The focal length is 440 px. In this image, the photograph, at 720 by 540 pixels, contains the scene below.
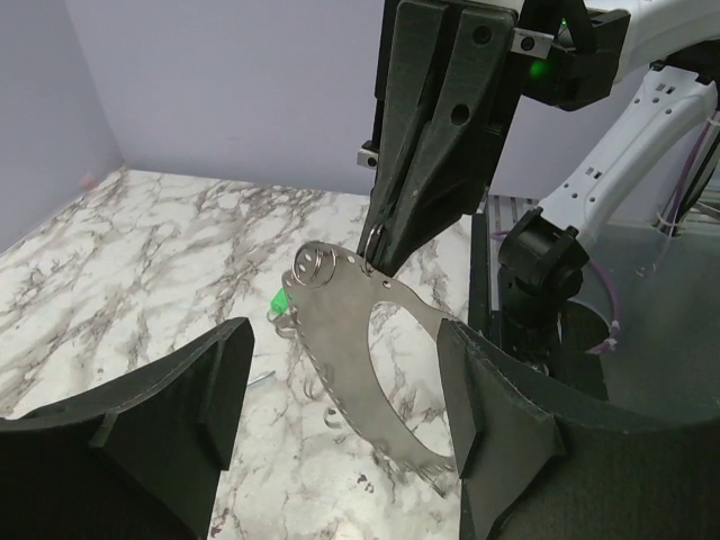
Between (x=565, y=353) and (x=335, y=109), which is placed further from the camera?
(x=335, y=109)

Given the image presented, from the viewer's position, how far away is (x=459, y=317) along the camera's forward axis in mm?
581

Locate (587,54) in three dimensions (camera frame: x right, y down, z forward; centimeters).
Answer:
(14.2, -14.0, 27.6)

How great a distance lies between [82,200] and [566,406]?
36.08 inches

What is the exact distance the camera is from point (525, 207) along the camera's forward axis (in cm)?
78.5

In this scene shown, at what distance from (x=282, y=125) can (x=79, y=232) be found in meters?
0.39

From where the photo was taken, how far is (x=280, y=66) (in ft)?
2.40

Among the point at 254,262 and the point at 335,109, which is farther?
the point at 335,109

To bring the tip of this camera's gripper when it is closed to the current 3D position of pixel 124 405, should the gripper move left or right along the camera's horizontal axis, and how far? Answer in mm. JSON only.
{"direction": "left", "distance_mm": 35}

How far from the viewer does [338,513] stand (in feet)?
1.29

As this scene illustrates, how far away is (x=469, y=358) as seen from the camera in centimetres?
11.2

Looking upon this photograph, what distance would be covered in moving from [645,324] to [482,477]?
1.913 ft

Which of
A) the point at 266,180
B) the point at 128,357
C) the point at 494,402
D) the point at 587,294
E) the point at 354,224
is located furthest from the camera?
the point at 266,180

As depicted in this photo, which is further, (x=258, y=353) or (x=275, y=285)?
(x=275, y=285)

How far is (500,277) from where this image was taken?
24.60 inches

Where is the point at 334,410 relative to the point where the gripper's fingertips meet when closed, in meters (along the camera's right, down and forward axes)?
(-0.024, 0.126, 0.324)

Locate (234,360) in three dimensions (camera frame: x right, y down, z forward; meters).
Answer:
(-0.039, 0.025, 0.132)

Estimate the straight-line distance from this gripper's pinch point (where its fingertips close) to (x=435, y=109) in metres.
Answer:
0.11

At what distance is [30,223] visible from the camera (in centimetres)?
72.2

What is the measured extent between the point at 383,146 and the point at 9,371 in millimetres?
542

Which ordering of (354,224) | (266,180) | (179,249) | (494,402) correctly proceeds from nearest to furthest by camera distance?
(494,402) < (179,249) < (354,224) < (266,180)

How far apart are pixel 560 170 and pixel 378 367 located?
0.49 metres

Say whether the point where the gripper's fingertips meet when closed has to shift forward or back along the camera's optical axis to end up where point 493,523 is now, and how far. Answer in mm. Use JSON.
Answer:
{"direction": "back", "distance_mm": 56}

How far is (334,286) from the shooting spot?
20.0 centimetres

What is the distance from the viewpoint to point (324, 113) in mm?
767

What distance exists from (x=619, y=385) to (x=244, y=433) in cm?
41.9

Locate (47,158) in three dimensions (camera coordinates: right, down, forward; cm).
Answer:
(-53.6, -19.9, 74.0)
